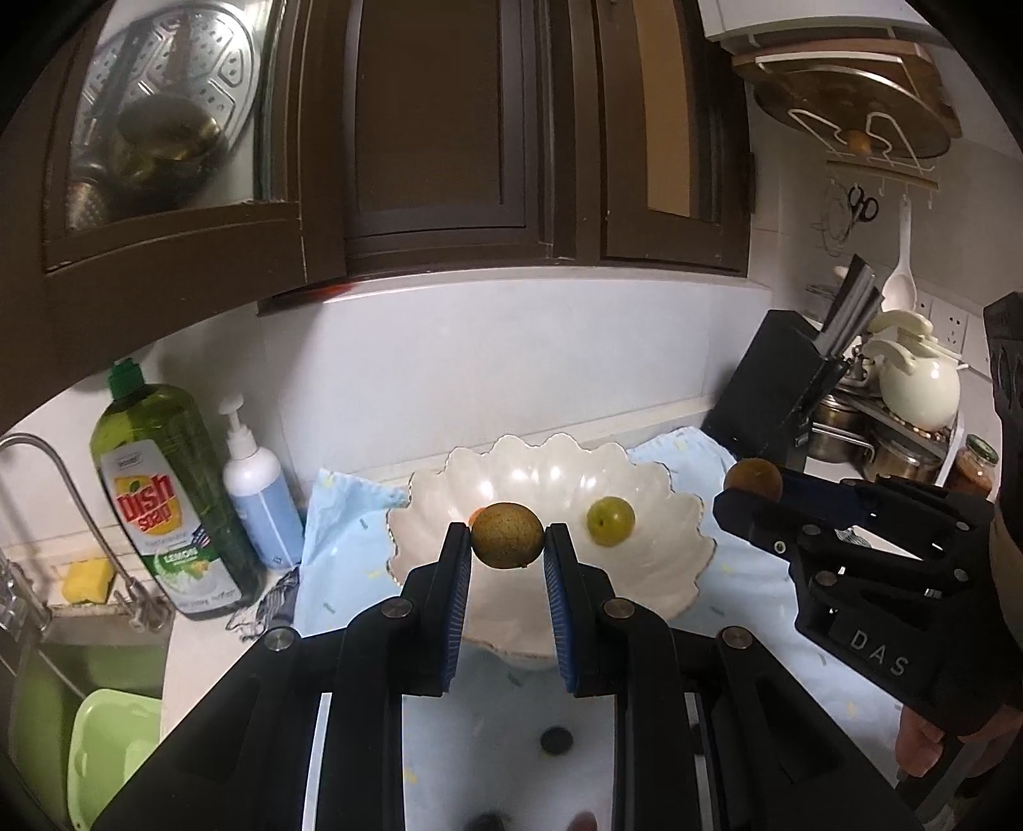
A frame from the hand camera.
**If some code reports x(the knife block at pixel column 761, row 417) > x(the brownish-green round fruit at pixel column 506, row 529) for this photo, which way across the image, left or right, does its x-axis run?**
right

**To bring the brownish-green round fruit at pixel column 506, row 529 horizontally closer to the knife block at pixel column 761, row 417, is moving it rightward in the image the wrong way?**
no

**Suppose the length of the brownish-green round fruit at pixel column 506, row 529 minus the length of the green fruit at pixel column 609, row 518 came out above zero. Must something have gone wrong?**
yes

